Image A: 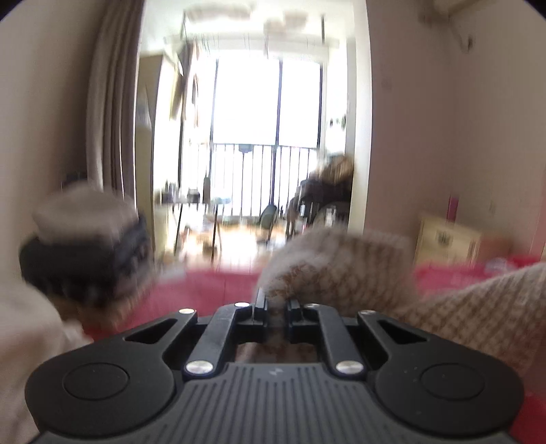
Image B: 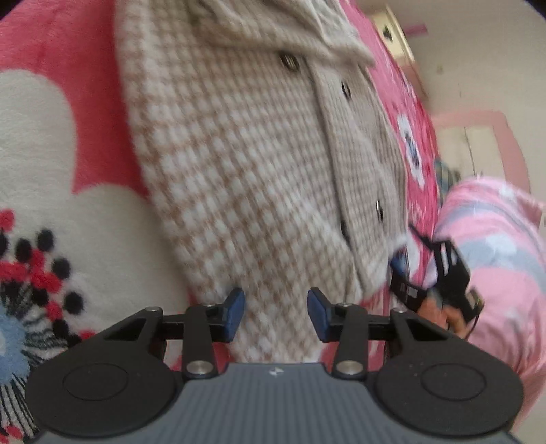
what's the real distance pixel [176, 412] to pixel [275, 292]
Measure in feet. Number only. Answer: 0.4
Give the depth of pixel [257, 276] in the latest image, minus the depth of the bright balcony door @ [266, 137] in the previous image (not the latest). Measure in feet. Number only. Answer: -9.2
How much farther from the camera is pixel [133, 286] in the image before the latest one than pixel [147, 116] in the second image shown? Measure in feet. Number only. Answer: 1.1
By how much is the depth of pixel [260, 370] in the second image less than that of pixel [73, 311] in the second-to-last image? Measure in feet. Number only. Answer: 0.9
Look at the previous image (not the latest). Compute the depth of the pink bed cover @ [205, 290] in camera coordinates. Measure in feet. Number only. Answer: 1.9
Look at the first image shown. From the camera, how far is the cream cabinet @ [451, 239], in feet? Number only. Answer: 4.0
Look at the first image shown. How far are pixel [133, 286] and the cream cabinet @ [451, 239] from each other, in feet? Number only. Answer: 4.9
